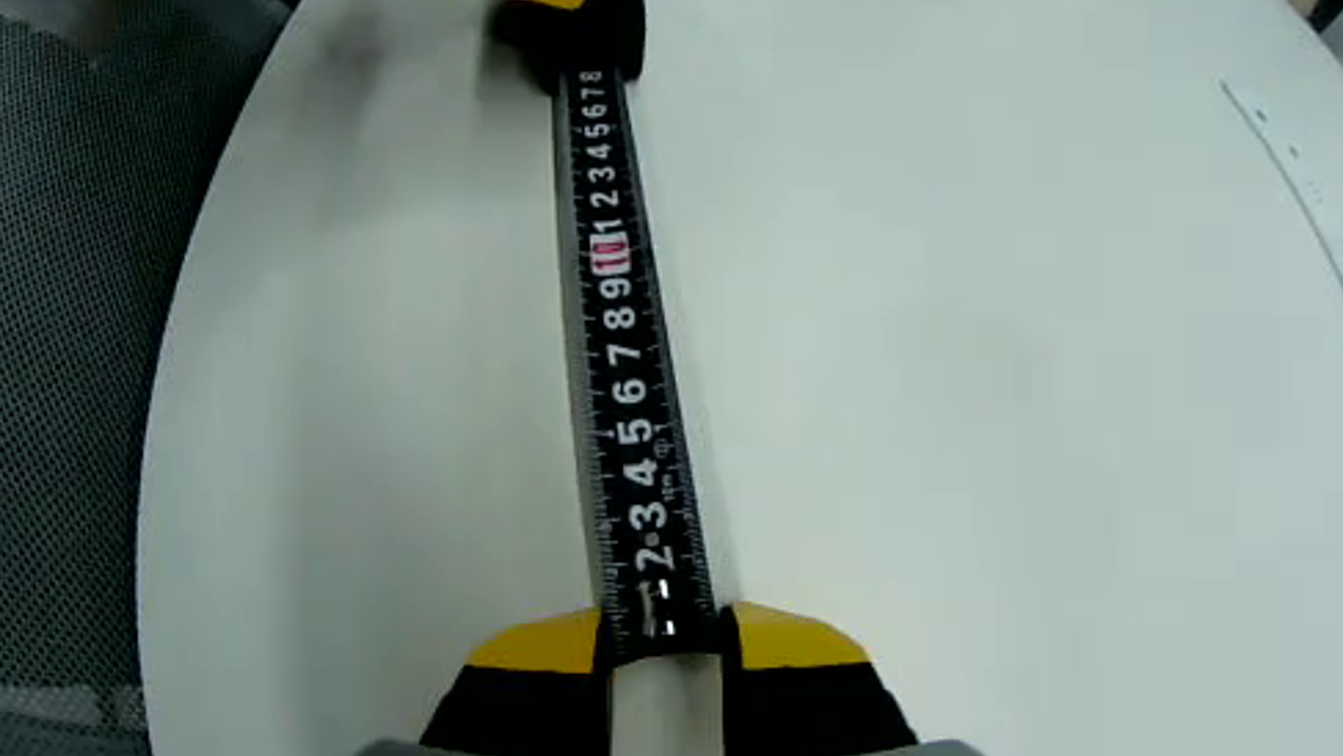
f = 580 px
Tell me the width of the numbered black blade in the real world. Use m. A rough figure will do. Digits only.
Answer:
0.02
